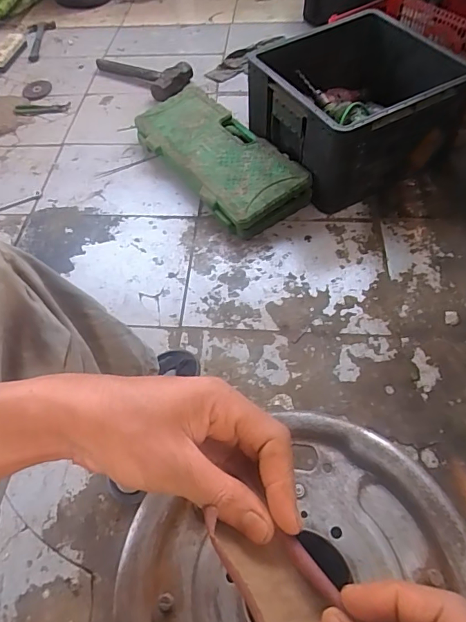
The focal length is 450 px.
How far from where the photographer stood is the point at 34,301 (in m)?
0.35

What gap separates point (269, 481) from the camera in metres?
0.22

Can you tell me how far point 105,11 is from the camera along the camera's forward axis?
165.5 cm

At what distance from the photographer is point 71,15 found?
5.474 feet

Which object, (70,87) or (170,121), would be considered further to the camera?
(70,87)

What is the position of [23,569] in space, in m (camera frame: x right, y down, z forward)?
(-0.297, 0.365, 0.641)

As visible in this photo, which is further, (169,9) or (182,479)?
(169,9)

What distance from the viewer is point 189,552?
0.41 meters

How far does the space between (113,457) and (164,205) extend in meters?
0.91

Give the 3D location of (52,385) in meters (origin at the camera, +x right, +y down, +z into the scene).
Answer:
(-0.096, 0.039, 0.238)

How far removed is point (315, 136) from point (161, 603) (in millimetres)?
827

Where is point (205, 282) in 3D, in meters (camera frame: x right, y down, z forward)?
(-0.057, -0.058, 0.924)

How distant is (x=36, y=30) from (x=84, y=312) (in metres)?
1.65

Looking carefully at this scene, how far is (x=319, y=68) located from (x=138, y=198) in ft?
1.75

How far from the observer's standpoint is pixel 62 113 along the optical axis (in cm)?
131.0

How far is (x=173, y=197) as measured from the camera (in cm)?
106.4

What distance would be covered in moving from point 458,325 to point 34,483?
2.522 ft

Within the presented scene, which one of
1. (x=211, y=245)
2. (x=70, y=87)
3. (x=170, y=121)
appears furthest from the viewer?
(x=70, y=87)

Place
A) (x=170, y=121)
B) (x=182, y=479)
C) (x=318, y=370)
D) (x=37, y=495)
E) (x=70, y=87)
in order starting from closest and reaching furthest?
(x=182, y=479) < (x=37, y=495) < (x=318, y=370) < (x=170, y=121) < (x=70, y=87)

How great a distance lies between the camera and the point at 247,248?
3.174 feet

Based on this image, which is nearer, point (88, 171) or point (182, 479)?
point (182, 479)

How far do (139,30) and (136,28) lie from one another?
1.9 cm

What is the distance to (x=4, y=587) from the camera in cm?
63.0
